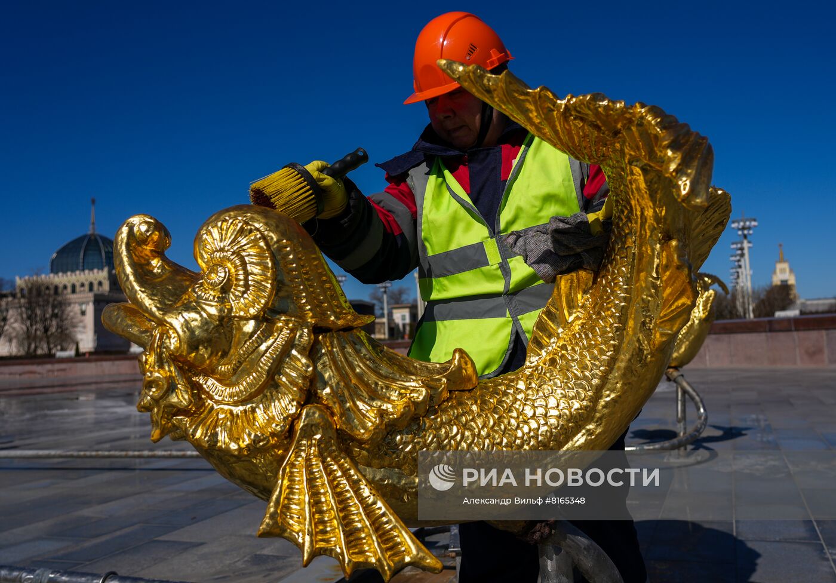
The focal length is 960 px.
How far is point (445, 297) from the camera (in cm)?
237.9
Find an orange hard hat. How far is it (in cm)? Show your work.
Position in the image: (454, 48)
Endpoints: (403, 101), (490, 27)
Apparent size = √((490 - 403)² + (101 - 27)²) = 114 px
True size ≈ 27.4 cm
Distance from the camera = focal length · true size / apparent size = 960 · 27.4 / 114 = 230.7 cm
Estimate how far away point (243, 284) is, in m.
1.877
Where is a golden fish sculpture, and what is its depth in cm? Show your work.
Position in the image: (378, 402)
Endpoints: (153, 432), (725, 221)
Apparent size = √((725 - 153)² + (432 - 221)²) = 610 px
True size ≈ 120.0 cm
Distance from the camera = focal length · true size / apparent size = 960 · 120.0 / 610 = 188.9 cm
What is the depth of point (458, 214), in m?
2.351
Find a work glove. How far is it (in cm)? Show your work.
Position in the image: (328, 190)
Endpoints: (315, 160), (338, 213)
Apparent size = √((338 - 315)² + (213 - 160)²) = 58 px
True size ≈ 12.8 cm
Distance from the camera = focal length · true size / apparent size = 960 · 12.8 / 58 = 211.9 cm
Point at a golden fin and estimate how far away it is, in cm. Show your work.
Position in the image: (337, 507)
Endpoints: (288, 453), (395, 572)
Apparent size = √((395 - 288)² + (572 - 453)²) = 160 px
True size ≈ 30.5 cm
Distance from the camera = focal length · true size / apparent size = 960 · 30.5 / 160 = 183.0 cm
